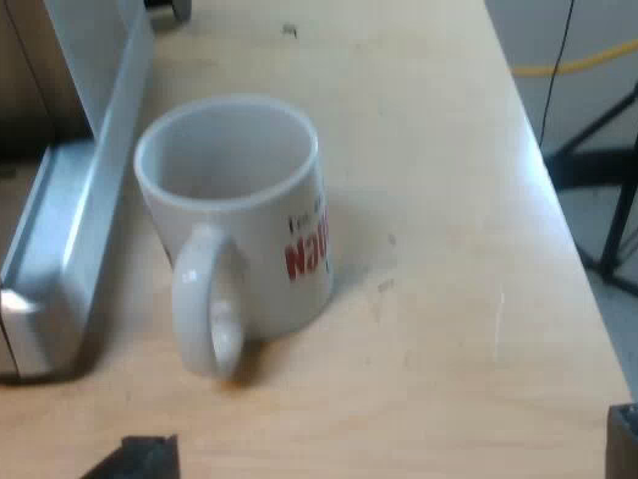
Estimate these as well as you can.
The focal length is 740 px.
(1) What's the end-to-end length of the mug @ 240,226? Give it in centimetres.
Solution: 12.1
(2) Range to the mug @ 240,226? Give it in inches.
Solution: 12.6
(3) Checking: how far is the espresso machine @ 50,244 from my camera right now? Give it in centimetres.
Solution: 35.9
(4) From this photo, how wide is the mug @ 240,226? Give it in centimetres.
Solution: 7.8
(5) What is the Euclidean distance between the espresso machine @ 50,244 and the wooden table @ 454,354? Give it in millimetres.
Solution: 202
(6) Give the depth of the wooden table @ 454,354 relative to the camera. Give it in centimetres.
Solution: 37.6
